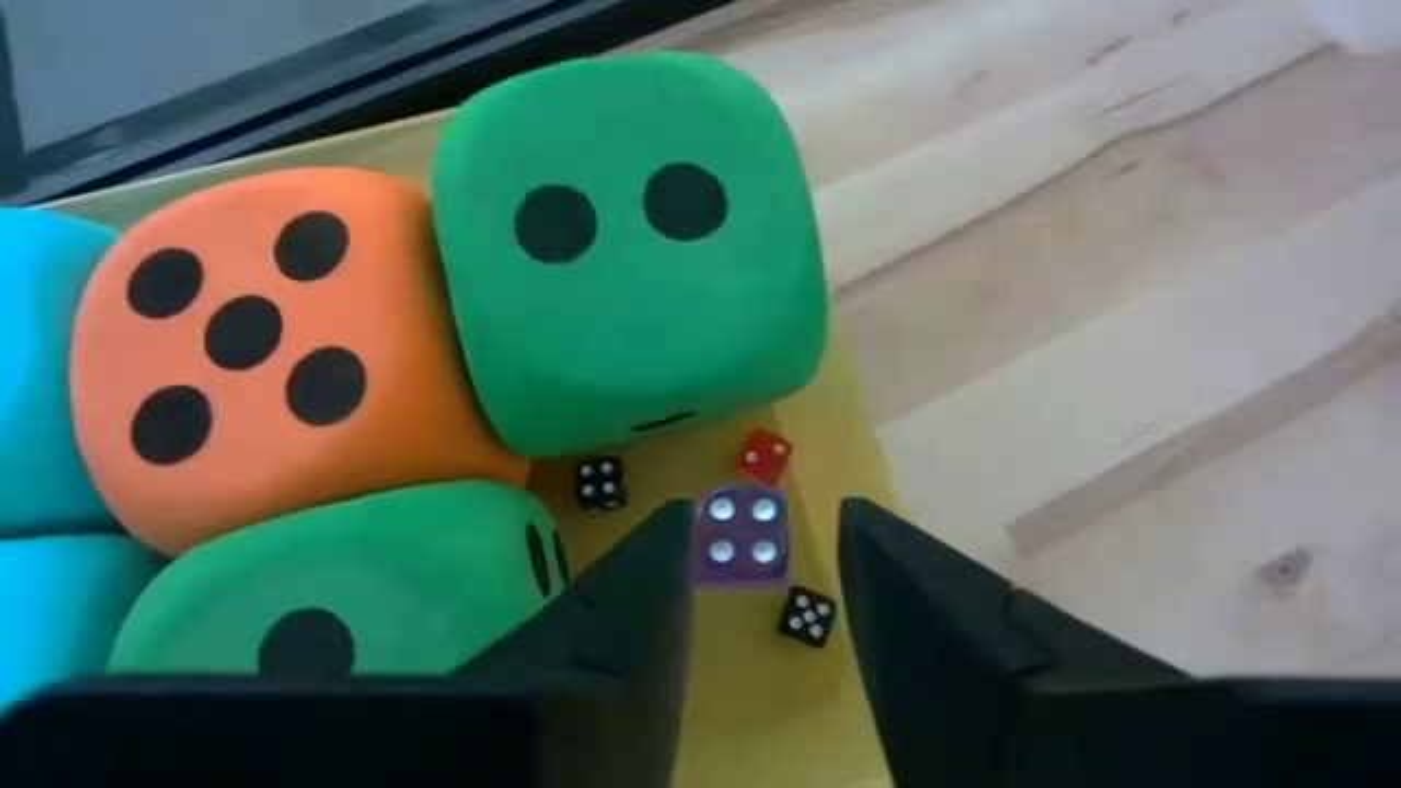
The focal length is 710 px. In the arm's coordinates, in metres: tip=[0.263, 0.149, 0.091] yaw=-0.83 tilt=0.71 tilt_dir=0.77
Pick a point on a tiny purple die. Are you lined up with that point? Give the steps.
Tiny purple die: at (747, 554)
Where the gripper would land if it went straight down: (772, 523)
Gap right in the picture ≈ -0.003 m
Gap up in the picture ≈ -0.005 m
Picture right, in the arm's axes = (cos(yaw), sin(yaw)) = (cos(-0.83), sin(-0.83)) = (0.675, -0.738)
Picture up, in the arm's axes = (-sin(yaw), cos(yaw)) = (0.738, 0.675)
Move = gap right * picture right + gap up * picture up = -0.003 * (0.675, -0.738) + (-0.005) * (0.738, 0.675) = (-0.006, -0.001) m
Goal = tip + move = (0.263, 0.149) + (-0.006, -0.001) = (0.257, 0.148) m
Distance to move = sqrt((-0.006)^2 + (-0.001)^2) = 0.006 m
Lined up (within 0.02 m)? 0.006 < 0.02, so yes
